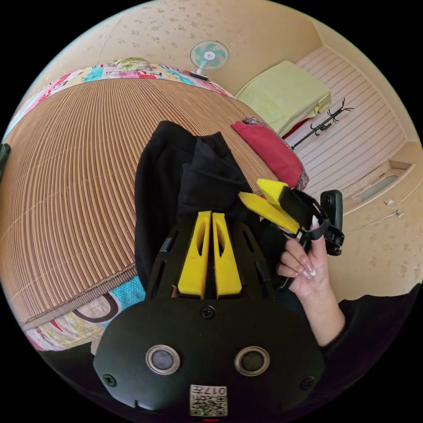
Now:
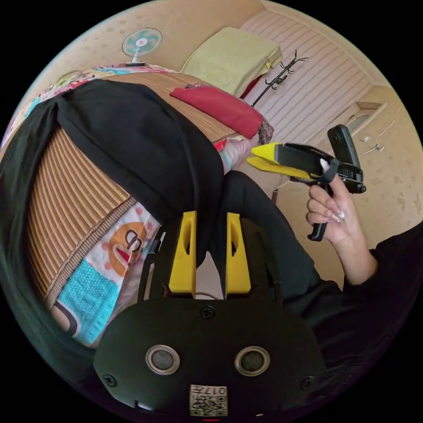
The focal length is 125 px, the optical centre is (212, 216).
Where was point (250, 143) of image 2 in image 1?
hidden
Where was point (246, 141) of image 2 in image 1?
hidden
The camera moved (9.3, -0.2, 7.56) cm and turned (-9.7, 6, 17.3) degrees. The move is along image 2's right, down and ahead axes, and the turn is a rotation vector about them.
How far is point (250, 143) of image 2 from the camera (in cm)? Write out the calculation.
In image 1: hidden, so can't triangulate
Estimated depth ~ 47.7 cm
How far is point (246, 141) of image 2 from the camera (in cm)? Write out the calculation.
In image 1: hidden, so can't triangulate
Estimated depth ~ 45.1 cm
